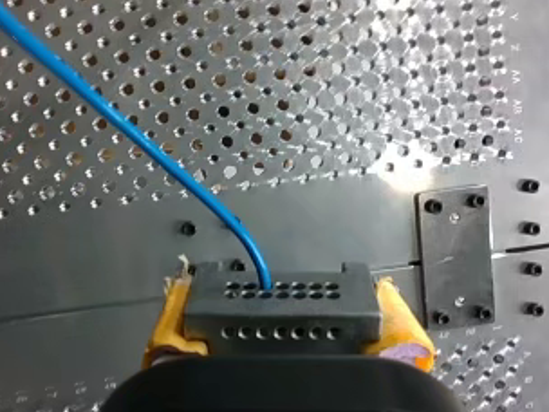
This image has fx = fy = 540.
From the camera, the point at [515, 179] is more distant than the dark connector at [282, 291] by 11 in.
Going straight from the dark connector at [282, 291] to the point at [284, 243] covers 10 in.
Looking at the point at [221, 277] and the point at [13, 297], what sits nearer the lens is the point at [221, 277].
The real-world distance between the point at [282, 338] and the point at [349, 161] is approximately 11 in.
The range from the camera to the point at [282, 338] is 4 in.
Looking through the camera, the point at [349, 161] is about 15 in away.
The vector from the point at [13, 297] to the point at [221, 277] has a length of 12 in.
